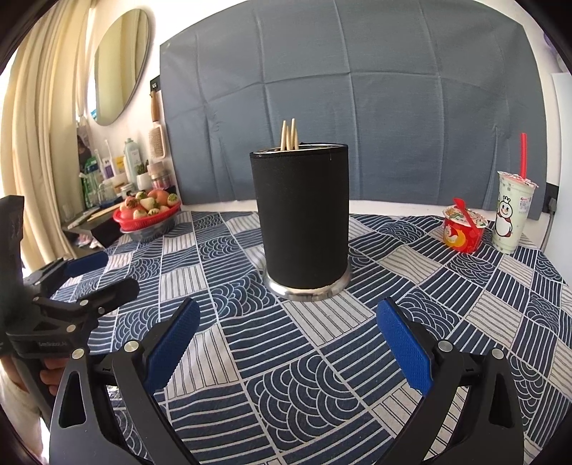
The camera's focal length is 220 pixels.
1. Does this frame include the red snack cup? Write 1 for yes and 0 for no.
1
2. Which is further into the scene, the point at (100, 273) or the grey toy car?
can't see any grey toy car
